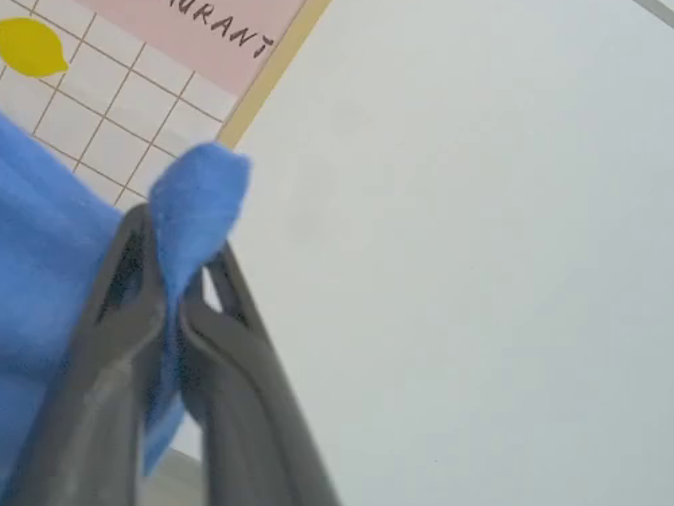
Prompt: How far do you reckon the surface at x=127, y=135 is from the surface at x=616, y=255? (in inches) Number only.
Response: 24.5

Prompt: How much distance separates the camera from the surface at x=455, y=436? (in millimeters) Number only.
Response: 1011

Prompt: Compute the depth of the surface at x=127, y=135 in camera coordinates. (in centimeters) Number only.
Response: 57.5

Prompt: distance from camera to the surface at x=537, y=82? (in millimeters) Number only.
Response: 786

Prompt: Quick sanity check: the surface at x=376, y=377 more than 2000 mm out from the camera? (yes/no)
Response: No

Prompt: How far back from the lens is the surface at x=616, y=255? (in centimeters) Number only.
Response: 92.1

